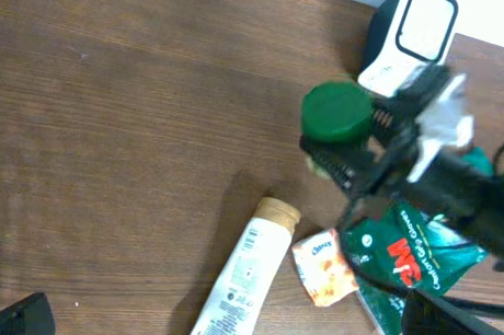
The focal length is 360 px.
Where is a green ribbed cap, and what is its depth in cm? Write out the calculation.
Location: (338, 112)
Endpoints: (300, 112), (373, 112)
Span in the image = 373 − 300 = 73 px
Real span ≈ 6.6 cm
Distance from the camera = focal length × real span / span in the image = 360 × 6.6 / 73 = 32.5 cm
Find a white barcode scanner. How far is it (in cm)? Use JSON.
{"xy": [412, 34], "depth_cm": 43.3}
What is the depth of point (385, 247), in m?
0.442
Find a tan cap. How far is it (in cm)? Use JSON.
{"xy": [278, 214], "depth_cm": 37.0}
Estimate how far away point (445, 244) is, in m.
0.469
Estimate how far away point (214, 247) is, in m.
0.390
